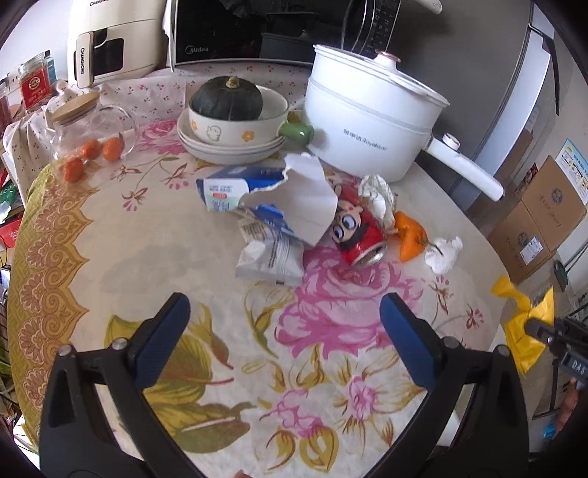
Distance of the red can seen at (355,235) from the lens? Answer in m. 0.208m
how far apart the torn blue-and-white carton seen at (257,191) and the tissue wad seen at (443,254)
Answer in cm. 24.1cm
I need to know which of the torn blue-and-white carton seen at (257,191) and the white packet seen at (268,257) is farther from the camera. the white packet
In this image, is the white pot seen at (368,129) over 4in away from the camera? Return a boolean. true
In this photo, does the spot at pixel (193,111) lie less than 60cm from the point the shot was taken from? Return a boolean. true
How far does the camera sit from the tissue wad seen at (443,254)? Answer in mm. 237mm
